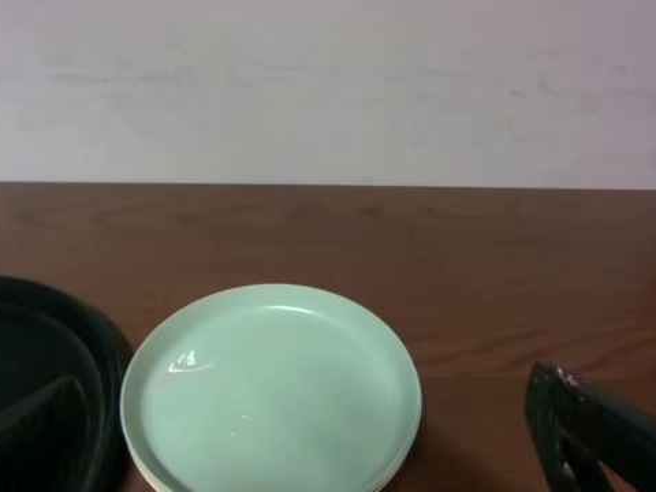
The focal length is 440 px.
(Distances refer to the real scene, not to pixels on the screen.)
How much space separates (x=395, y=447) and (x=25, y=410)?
231 millimetres

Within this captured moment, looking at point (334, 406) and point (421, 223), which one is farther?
point (421, 223)

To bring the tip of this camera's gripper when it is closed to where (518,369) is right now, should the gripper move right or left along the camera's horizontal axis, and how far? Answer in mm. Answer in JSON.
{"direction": "right", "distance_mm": 149}

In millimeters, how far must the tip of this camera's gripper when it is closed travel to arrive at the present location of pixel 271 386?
220

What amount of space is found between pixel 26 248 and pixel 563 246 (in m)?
0.578

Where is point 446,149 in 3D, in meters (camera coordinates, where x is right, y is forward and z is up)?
(0.156, 0.602, 0.128)

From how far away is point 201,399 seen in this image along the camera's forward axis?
0.289 m

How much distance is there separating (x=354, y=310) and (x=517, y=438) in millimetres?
135

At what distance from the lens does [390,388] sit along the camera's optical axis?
0.995 feet

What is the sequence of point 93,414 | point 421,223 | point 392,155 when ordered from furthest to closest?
point 392,155 > point 421,223 > point 93,414

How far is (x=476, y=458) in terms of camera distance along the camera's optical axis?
0.274 metres

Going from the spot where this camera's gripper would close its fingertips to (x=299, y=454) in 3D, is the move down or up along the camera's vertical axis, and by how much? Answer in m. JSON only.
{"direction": "down", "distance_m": 0.090}

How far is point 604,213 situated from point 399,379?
433 millimetres

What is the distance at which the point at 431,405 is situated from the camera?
307 millimetres

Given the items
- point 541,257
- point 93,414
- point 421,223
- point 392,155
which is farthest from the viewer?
point 392,155

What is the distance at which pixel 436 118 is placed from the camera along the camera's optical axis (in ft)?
1.897

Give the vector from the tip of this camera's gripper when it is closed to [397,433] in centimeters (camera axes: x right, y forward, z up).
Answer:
(4.9, 17.8, -7.9)

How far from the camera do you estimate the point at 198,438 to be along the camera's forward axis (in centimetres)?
26.7

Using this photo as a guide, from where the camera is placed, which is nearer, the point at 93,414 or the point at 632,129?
the point at 93,414

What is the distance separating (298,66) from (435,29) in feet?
0.536

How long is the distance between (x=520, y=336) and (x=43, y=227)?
499mm

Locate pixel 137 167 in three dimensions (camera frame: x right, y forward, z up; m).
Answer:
(-0.260, 0.585, 0.107)

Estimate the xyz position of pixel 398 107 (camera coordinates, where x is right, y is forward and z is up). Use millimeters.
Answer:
(88, 567, 175)

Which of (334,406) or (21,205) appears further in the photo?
(21,205)

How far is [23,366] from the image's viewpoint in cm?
30.1

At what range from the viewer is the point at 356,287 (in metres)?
0.417

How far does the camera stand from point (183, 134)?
0.565 m
